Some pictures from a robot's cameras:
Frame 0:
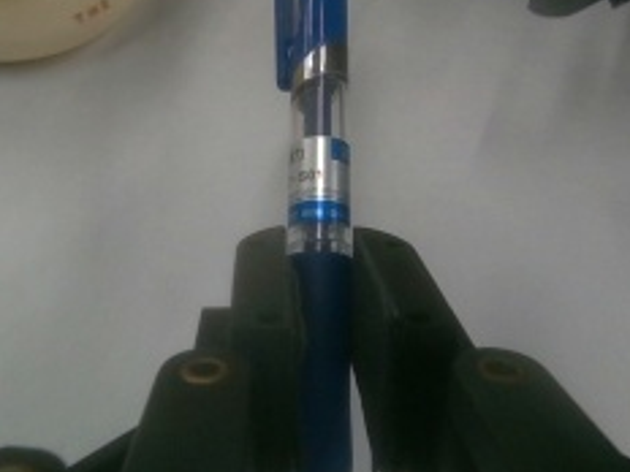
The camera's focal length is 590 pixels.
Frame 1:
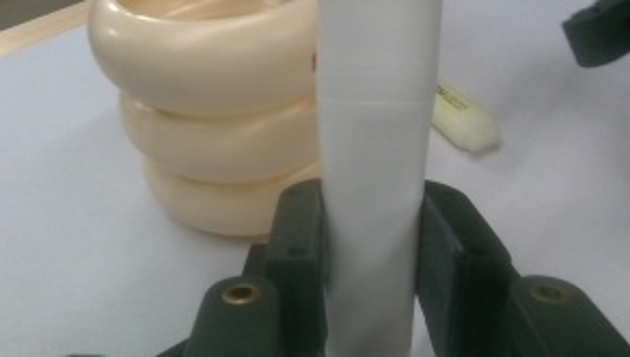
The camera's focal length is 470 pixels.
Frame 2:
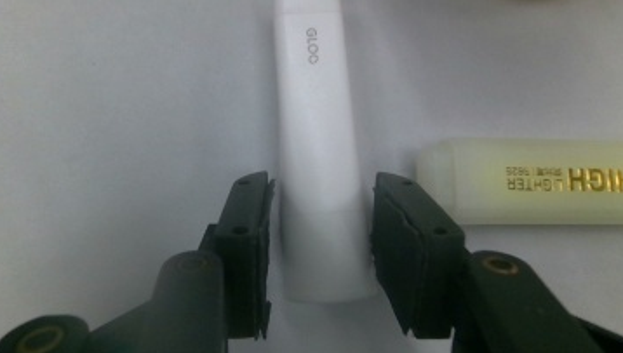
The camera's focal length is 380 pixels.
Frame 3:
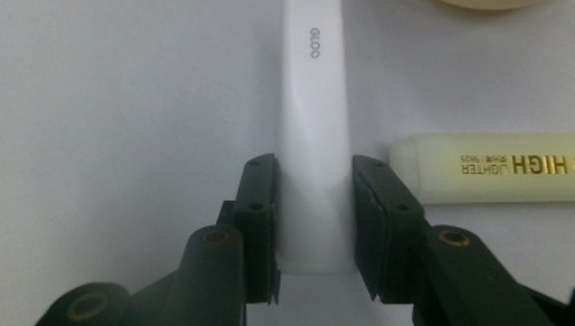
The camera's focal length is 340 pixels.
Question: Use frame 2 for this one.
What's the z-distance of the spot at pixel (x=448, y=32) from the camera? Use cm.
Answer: 12.7

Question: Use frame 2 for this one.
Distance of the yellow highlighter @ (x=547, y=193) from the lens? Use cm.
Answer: 10.8

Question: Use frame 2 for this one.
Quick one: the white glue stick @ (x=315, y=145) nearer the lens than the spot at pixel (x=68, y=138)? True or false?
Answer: true

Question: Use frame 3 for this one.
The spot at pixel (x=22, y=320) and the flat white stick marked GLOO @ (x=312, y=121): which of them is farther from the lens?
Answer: spot at pixel (x=22, y=320)

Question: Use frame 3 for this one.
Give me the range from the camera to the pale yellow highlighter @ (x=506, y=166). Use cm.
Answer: 11.7

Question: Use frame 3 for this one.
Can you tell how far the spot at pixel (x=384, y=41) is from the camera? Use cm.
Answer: 14.1

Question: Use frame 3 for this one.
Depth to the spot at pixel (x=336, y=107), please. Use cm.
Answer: 8.4

